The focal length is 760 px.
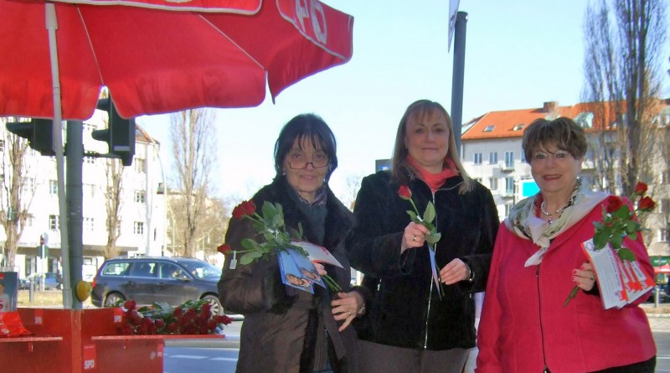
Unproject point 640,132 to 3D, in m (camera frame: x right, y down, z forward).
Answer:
(10.40, -1.86, 26.02)

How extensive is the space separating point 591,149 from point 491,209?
25.4m

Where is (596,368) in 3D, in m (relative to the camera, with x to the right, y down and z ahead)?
(0.97, 0.68, 2.84)

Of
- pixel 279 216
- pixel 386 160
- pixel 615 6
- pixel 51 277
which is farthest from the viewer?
pixel 51 277

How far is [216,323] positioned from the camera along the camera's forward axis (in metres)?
3.87

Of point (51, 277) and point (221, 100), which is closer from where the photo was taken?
point (221, 100)

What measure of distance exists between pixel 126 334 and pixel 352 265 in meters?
1.26

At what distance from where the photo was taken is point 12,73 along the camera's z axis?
4469 mm

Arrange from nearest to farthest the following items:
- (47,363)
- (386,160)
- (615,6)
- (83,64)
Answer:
(47,363)
(83,64)
(386,160)
(615,6)

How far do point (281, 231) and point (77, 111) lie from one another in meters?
2.13

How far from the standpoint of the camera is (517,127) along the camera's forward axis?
76875mm

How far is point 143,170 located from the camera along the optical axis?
60.7 meters

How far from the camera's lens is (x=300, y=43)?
383cm

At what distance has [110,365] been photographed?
150 inches

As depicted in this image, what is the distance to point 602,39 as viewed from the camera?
26.7 m

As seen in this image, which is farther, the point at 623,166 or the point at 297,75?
the point at 623,166

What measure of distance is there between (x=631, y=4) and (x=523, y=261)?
81.3ft

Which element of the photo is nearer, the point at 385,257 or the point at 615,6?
the point at 385,257

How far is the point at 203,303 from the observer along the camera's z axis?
4.00m

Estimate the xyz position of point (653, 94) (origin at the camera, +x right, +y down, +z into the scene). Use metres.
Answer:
(10.57, -3.05, 25.31)

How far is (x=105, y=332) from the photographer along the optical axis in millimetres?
3795

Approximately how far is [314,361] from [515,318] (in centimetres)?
85

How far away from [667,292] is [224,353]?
105 feet
